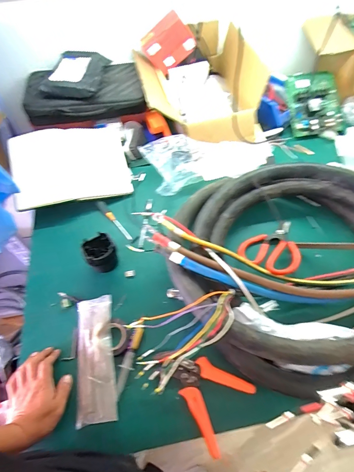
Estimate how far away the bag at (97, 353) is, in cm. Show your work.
Endpoints: (97, 297), (97, 423)
Real size: about 24.1 cm
Size in the image = 423 - 297 = 126 px
Focal length: about 290 px
Depth = focal length * real size / size in the image = 290 * 24.1 / 126 = 55.5 cm
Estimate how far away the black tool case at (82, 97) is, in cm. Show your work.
Endpoints: (22, 98), (144, 93)
Real size: about 34.0 cm
Size in the image = sqrt((144 - 22)^2 + (98 - 93)^2) = 122 px
Depth = focal length * real size / size in the image = 290 * 34.0 / 122 = 80.8 cm
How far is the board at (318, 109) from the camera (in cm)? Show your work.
Endpoints: (309, 73), (319, 135)
Real size: about 19.0 cm
Size in the image = sqrt((319 - 309)^2 + (135 - 73)^2) = 63 px
Depth = focal length * real size / size in the image = 290 * 19.0 / 63 = 87.5 cm
